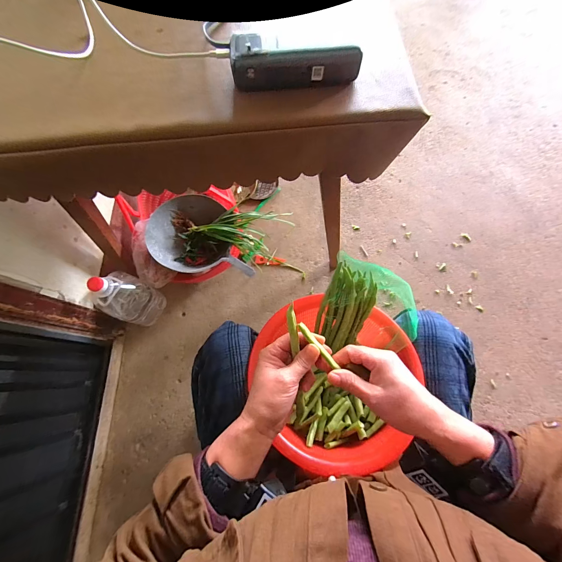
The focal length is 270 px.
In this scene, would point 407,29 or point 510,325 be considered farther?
point 407,29

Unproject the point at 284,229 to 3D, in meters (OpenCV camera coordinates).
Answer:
(0.012, -0.179, 0.958)

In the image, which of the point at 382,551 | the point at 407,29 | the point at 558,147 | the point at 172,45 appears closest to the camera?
the point at 382,551

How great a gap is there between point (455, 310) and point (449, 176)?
0.497 metres

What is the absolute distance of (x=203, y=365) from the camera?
17.22 inches

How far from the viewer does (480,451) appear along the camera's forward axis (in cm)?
25.0

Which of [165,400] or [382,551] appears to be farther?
[165,400]

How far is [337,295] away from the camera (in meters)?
0.443

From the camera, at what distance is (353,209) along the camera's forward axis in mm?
963

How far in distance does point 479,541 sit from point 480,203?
3.416 ft

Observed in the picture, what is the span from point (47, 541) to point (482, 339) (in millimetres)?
1203

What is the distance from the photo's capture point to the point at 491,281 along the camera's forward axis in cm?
85.7

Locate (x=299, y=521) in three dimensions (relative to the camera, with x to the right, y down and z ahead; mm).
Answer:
(13, 174, 198)

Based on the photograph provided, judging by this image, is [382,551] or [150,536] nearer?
[382,551]

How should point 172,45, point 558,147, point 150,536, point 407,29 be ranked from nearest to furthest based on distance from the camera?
point 150,536
point 172,45
point 558,147
point 407,29

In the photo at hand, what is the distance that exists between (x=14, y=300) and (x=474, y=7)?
207.7 centimetres

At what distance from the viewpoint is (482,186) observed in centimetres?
96.6

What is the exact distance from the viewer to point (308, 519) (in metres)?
0.200

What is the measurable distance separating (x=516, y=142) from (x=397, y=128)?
3.375 feet

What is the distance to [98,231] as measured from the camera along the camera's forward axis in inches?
25.21

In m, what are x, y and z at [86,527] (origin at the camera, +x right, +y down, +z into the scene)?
(-0.482, 0.610, 0.679)

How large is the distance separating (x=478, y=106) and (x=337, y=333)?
1.205 m

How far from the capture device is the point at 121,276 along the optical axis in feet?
2.374
